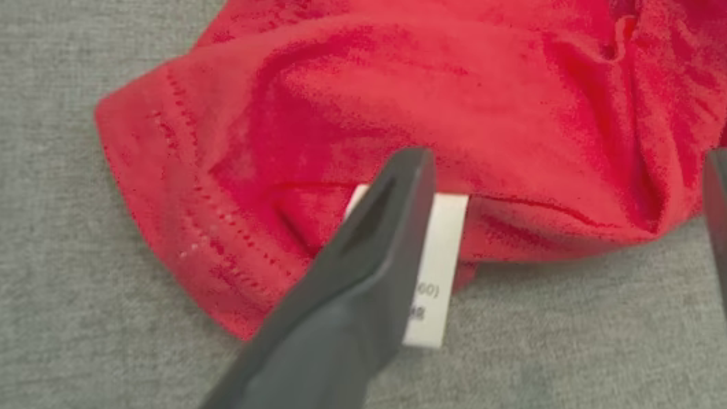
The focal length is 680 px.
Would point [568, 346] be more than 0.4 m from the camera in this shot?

No

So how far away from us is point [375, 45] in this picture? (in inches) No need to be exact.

6 in

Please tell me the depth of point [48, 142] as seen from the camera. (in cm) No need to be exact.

17 cm

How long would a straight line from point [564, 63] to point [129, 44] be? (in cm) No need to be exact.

11 cm

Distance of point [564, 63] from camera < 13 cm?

No

